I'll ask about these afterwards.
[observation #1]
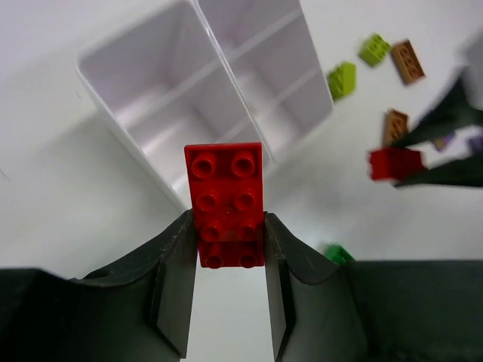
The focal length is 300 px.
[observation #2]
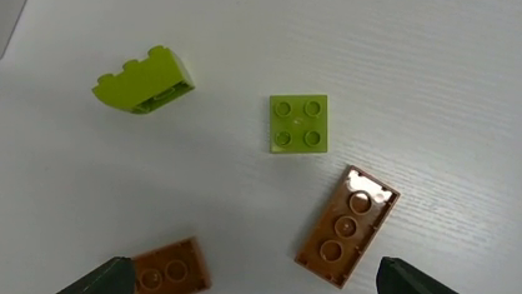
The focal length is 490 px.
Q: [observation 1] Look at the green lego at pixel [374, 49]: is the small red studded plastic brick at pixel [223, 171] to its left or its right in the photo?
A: Left
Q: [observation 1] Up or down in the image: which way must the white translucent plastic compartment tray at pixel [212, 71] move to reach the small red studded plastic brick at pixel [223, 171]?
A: Down
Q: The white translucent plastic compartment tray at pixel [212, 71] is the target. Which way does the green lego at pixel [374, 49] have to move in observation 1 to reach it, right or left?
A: Left
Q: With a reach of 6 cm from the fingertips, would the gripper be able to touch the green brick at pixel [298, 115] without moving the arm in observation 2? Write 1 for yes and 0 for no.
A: 0
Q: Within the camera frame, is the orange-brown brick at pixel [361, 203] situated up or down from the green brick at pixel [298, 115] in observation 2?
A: Down
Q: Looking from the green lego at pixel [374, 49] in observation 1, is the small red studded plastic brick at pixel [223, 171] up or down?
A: Down
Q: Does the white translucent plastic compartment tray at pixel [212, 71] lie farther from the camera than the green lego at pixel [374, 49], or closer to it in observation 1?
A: Closer
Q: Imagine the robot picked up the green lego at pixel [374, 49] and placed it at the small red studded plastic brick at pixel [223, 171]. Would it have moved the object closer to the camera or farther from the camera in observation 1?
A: Closer
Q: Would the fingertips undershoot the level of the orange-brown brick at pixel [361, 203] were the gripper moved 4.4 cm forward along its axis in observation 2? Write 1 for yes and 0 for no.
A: 1
